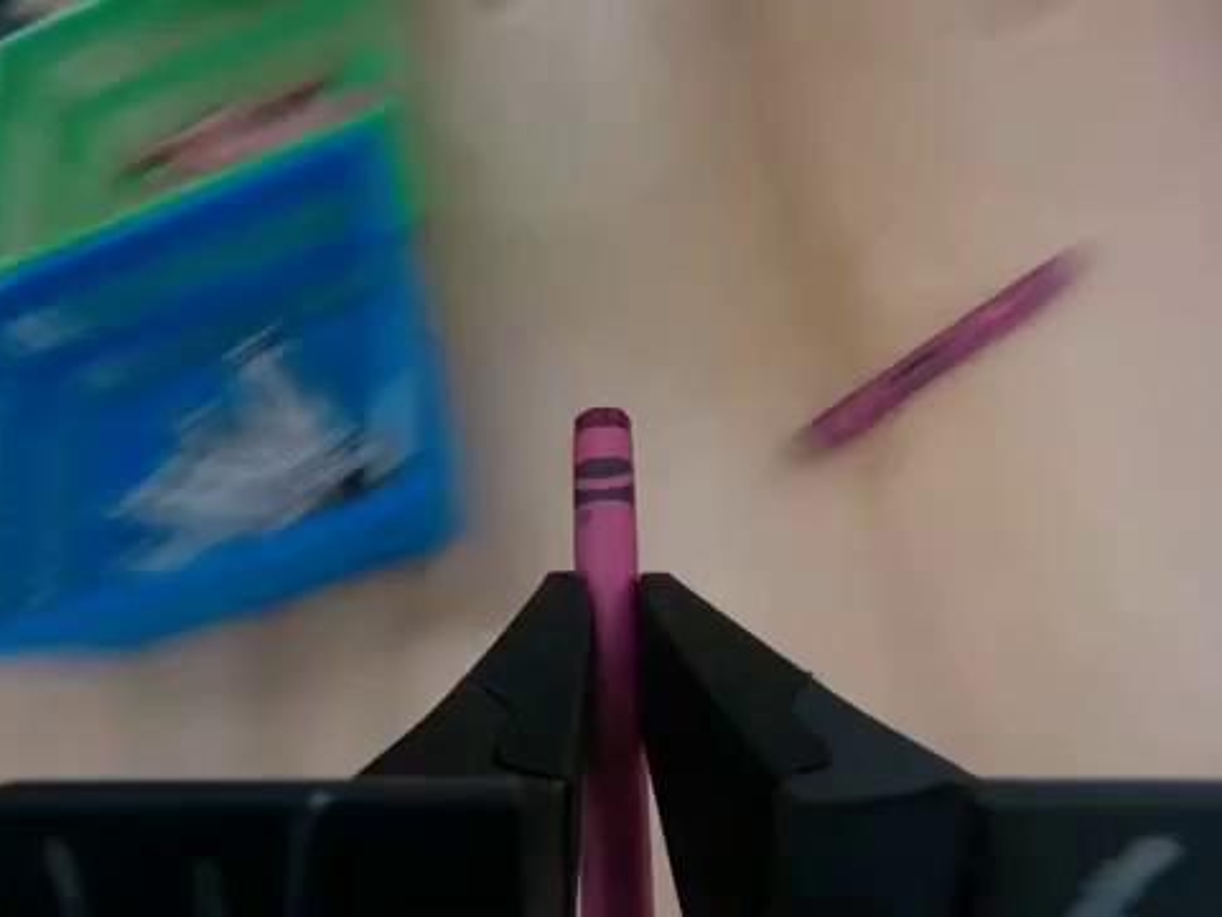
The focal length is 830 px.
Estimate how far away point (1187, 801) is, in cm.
3.5
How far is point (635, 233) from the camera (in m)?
0.260
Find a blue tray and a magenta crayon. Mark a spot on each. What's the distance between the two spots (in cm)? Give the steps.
Blue tray: at (57, 373), depth ≈ 25.7 cm
Magenta crayon: at (1024, 296), depth ≈ 21.7 cm
Gap across the image ≈ 28.1 cm
Depth gap = 25.7 − 21.7 = 4.0 cm
Distance = √(gap across the image² + depth gap²) = √(28.1² + 4.0²) = 28.4 cm
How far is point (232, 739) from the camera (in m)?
0.221
